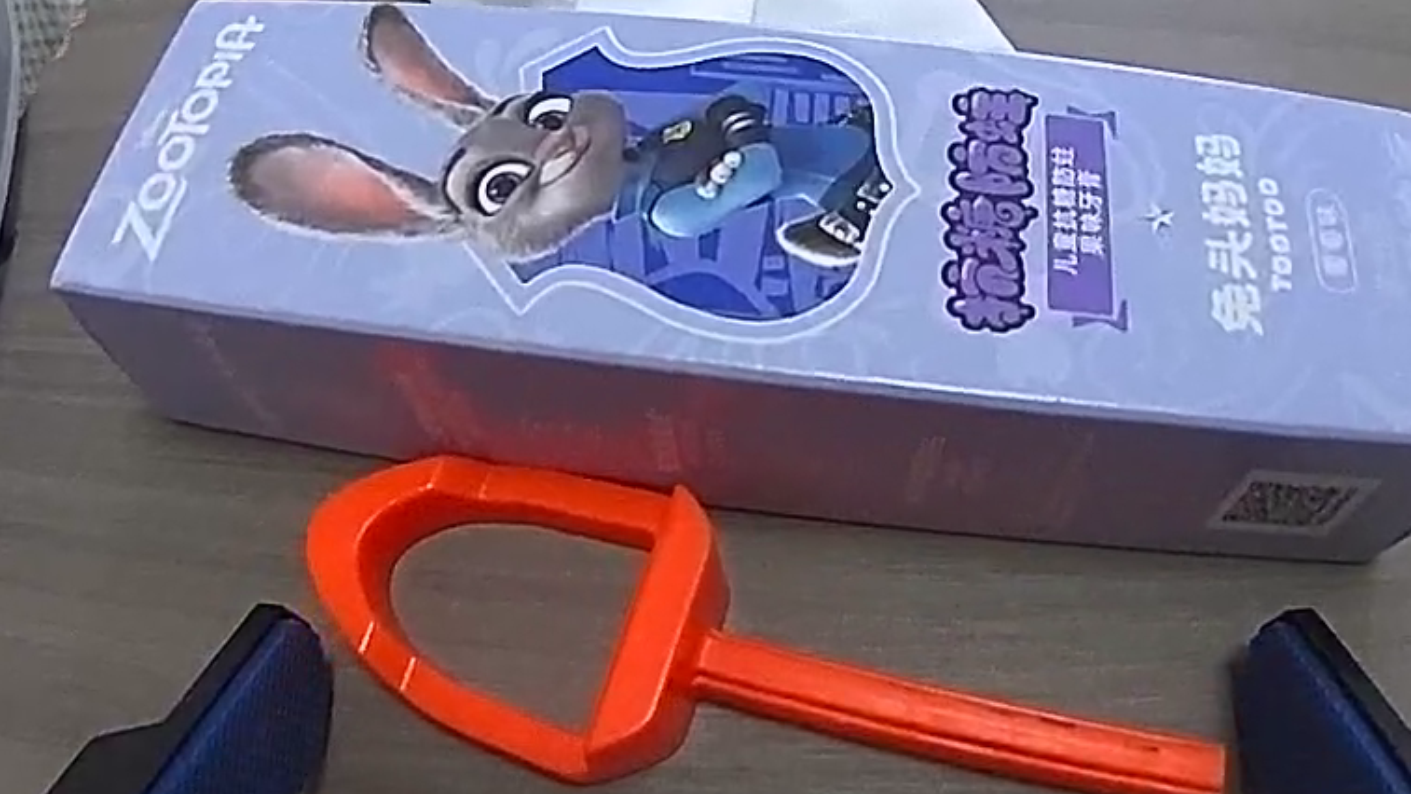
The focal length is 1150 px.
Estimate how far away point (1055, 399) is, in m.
0.098
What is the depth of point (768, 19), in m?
0.165
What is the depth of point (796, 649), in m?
0.117
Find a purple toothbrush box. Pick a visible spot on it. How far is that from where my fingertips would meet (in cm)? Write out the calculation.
Where the fingertips would meet: pixel (782, 596), depth: about 13.1 cm
Purple toothbrush box: pixel (748, 267), depth: about 10.5 cm
Forward = object depth - fingertip depth = 10.5 - 13.1 = -2.6 cm
Right of the fingertips: about -0.3 cm
Down from the fingertips: about -3.8 cm
Total distance = sqrt(forward^2 + right^2 + down^2) = sqrt((-2.6)^2 + (-0.3)^2 + (-3.8)^2) = 4.6 cm
